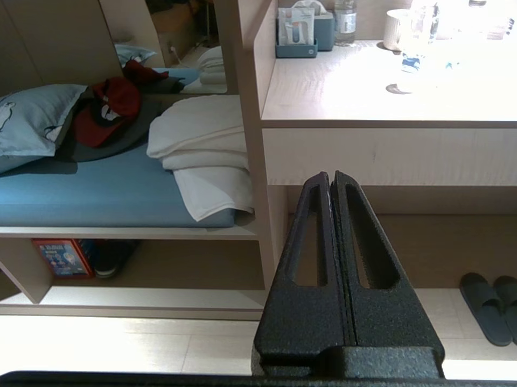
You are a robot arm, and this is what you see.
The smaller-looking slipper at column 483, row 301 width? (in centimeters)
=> 10.4 cm
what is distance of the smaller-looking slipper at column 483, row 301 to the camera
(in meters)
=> 1.168 m
